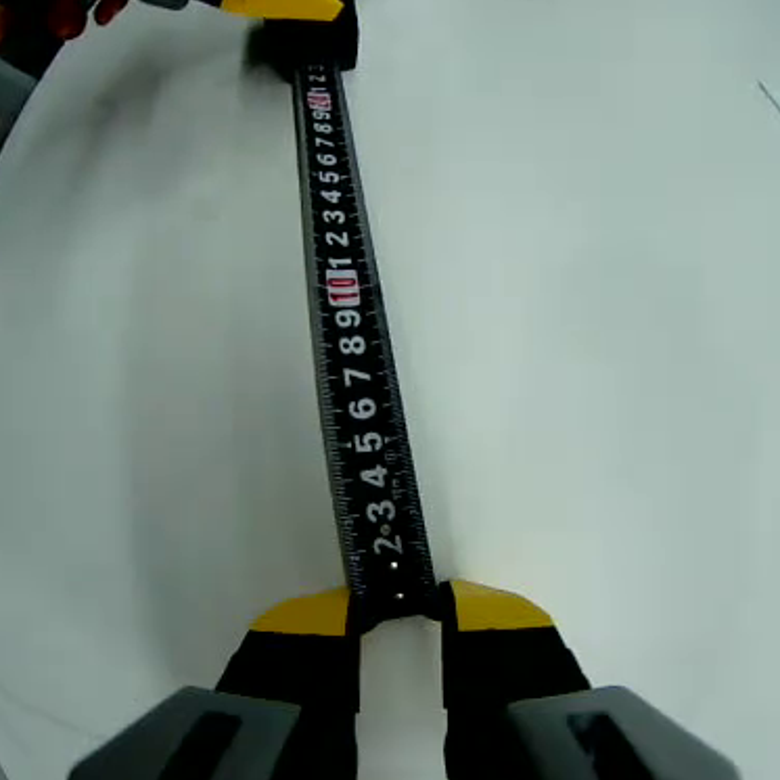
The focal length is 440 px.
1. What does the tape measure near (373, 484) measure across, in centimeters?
2.1cm
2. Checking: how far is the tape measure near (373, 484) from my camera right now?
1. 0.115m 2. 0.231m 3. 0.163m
1
